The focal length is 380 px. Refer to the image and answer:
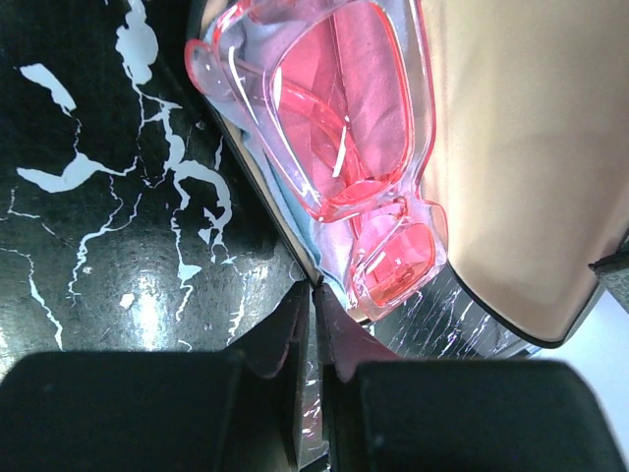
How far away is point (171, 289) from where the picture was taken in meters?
0.131

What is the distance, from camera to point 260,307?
0.542 ft

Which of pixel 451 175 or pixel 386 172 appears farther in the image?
pixel 451 175

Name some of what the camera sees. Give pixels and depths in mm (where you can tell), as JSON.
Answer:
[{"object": "open black glasses case", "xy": [520, 147]}, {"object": "sunglasses", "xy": [340, 167], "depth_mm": 115}, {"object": "light blue cloth", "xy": [330, 259], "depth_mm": 134}]

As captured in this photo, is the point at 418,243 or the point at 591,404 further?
the point at 418,243

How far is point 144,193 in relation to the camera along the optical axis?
0.105 metres

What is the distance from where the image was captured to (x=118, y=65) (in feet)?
0.274

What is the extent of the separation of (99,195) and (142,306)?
0.045m

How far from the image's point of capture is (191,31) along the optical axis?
0.280 ft

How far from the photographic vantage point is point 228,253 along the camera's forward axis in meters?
0.136

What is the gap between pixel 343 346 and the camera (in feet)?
0.284

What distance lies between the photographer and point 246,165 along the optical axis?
115 millimetres

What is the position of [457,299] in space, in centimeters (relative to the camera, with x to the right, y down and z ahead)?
(10.8, 4.6, 29.3)

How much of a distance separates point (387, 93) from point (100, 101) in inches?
2.87

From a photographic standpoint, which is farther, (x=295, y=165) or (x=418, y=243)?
(x=418, y=243)

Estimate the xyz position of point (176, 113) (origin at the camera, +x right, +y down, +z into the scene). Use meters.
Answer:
(-0.035, -0.032, 0.097)

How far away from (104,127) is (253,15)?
4.3 cm

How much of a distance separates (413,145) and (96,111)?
0.085m
